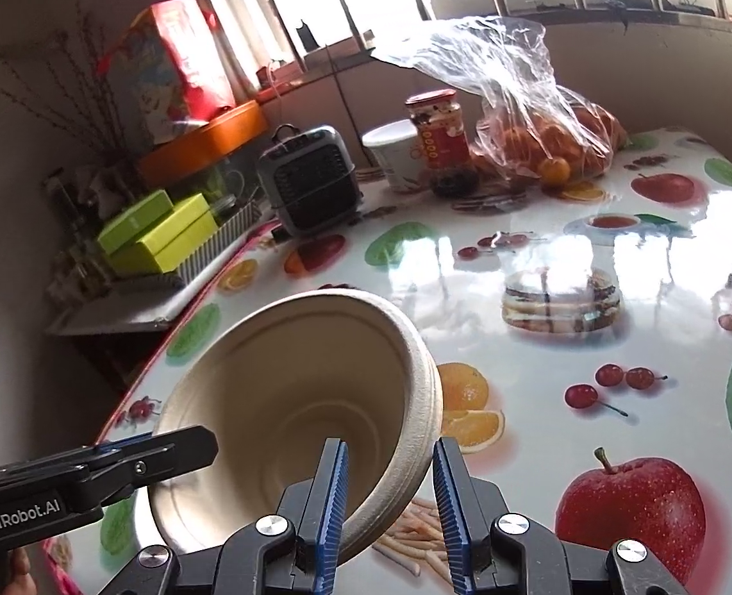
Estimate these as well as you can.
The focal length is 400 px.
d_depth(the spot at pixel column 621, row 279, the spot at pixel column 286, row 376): 76 mm
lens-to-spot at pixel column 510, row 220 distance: 394 mm
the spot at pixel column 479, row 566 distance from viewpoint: 64 mm
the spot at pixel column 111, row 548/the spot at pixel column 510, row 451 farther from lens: the spot at pixel column 111, row 548
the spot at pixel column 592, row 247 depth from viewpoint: 311 mm
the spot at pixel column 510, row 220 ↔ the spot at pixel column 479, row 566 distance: 381 mm
